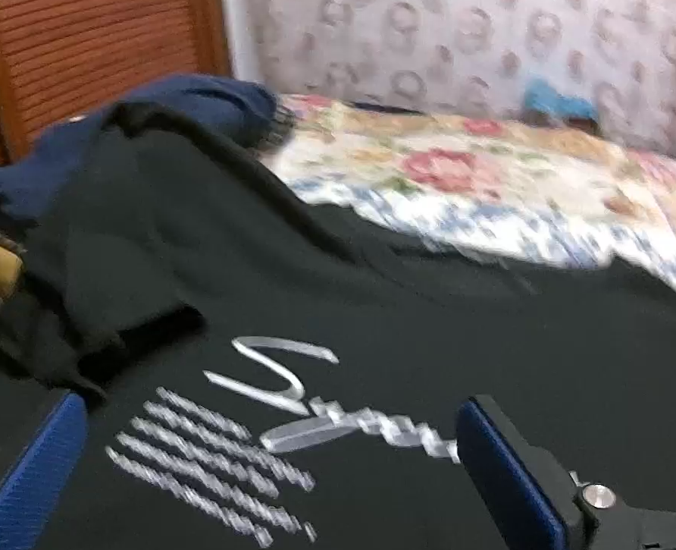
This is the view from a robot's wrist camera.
Between the point at (464, 284) and the point at (533, 61), what's closest to the camera?
The point at (464, 284) is the nearer one.

Say the depth of the point at (350, 447).
About 208 millimeters.

Okay, how far behind the point at (95, 44) does the point at (612, 115) sit?
Something like 818 millimeters.

So which is further, the point at (334, 36) or the point at (87, 18)?
the point at (334, 36)

In three-dimensional space, how far apart are the point at (350, 447) and the point at (533, 61)?
Around 2022 millimeters.

